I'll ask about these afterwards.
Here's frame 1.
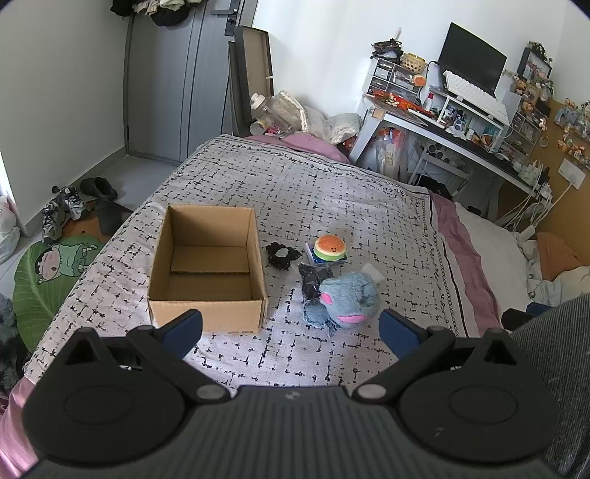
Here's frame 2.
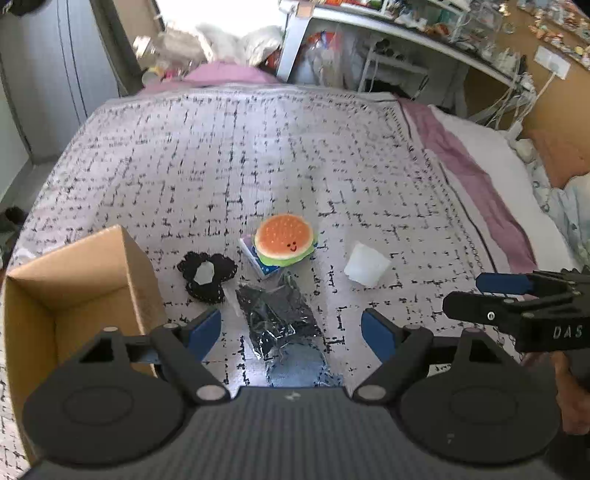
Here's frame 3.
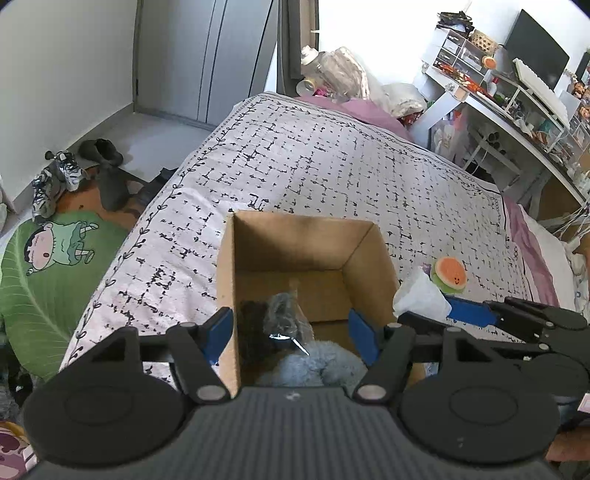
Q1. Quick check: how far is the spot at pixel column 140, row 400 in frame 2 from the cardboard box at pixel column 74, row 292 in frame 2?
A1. Around 264 mm, point to point.

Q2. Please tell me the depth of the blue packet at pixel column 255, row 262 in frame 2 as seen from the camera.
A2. It's 283 mm away.

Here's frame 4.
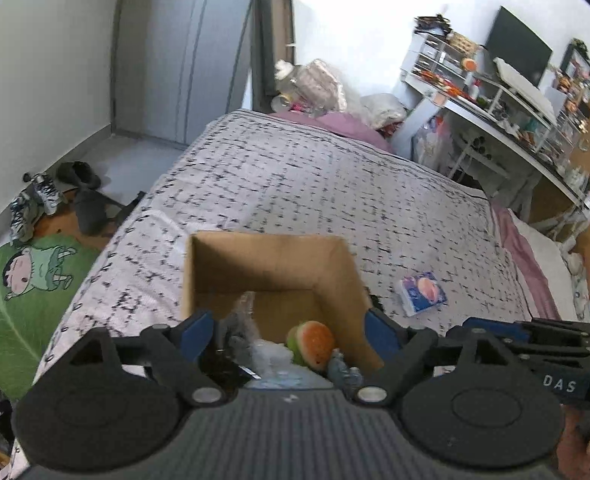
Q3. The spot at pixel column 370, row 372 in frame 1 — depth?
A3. Estimated at 378 mm.

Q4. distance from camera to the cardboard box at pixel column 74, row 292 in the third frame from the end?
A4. Roughly 224 mm.

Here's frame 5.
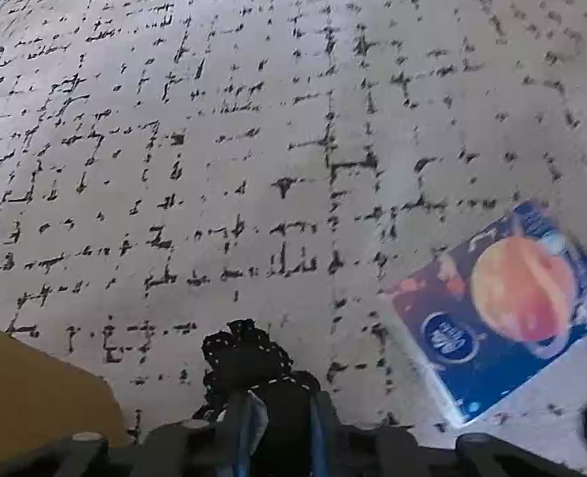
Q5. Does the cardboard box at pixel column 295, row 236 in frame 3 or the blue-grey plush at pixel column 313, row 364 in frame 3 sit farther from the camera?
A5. That's the cardboard box.

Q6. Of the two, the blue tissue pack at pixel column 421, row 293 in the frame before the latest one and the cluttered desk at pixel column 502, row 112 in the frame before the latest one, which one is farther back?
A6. That's the cluttered desk.

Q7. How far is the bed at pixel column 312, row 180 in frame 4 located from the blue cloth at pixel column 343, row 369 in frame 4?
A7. Estimated: 374 mm.

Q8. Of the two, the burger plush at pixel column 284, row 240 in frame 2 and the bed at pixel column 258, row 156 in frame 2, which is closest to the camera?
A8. Going with the burger plush.

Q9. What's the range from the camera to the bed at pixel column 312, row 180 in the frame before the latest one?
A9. 525 mm from the camera.

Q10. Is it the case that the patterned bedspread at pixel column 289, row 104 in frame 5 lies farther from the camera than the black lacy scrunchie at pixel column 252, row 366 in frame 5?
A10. Yep

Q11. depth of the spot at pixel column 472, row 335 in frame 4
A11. 83 mm from the camera.

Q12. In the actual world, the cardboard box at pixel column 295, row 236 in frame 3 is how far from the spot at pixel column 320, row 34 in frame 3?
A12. roughly 1075 mm

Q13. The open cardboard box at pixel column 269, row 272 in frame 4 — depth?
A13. Estimated at 300 mm.

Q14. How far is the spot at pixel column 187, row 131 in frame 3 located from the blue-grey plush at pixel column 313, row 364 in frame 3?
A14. roughly 1387 mm

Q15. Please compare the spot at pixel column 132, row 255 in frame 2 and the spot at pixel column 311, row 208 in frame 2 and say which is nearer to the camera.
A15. Going with the spot at pixel column 132, row 255 in frame 2.

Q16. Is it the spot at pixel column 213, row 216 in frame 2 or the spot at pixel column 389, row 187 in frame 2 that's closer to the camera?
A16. The spot at pixel column 213, row 216 in frame 2.

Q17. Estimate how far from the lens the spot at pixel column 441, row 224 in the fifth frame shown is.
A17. Estimated at 195 mm.

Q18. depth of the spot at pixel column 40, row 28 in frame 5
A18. That's 372 mm.

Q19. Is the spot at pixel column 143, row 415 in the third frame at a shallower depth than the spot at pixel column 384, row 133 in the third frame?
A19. Yep

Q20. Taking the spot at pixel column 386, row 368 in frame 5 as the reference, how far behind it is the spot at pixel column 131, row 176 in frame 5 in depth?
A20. That's about 85 mm.

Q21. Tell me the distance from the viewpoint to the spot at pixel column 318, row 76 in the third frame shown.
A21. It's about 807 mm away.

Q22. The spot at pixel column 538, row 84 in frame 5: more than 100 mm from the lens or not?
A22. Yep

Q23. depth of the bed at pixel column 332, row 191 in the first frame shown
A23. Estimated at 749 mm.

